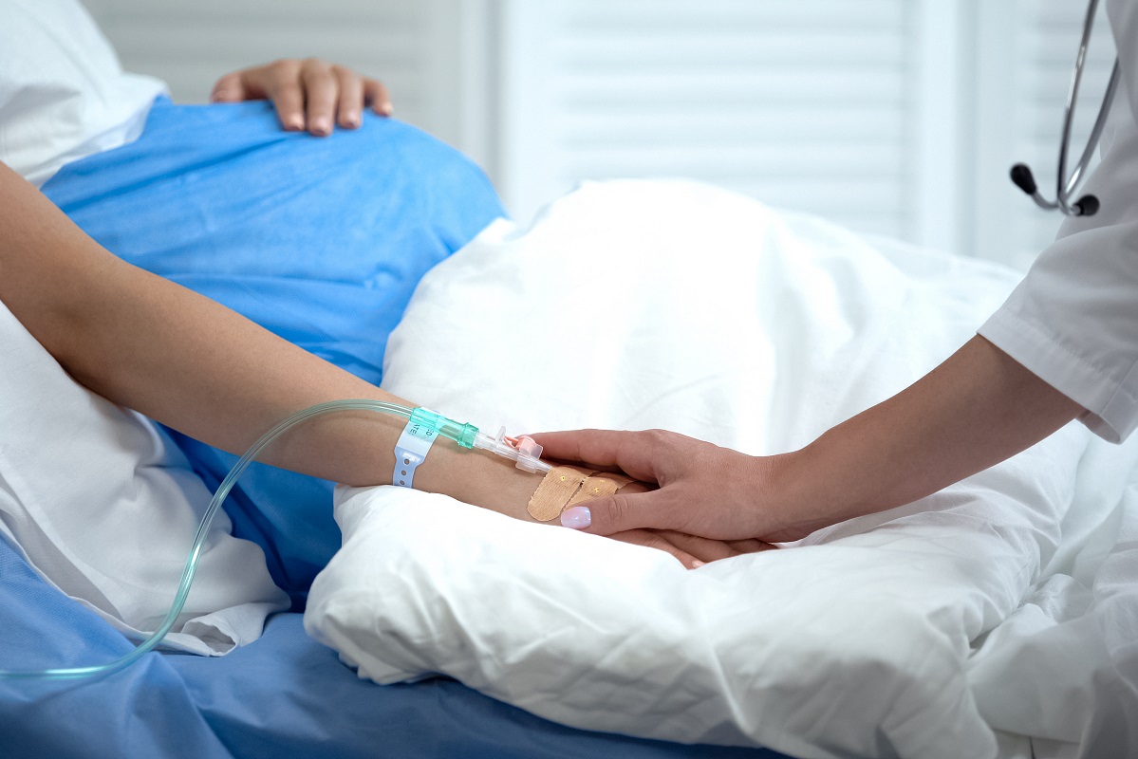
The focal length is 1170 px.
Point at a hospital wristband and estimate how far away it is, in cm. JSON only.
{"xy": [411, 451], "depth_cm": 73.5}
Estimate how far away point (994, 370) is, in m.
0.629
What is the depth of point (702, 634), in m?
0.590
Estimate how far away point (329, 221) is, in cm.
90.5
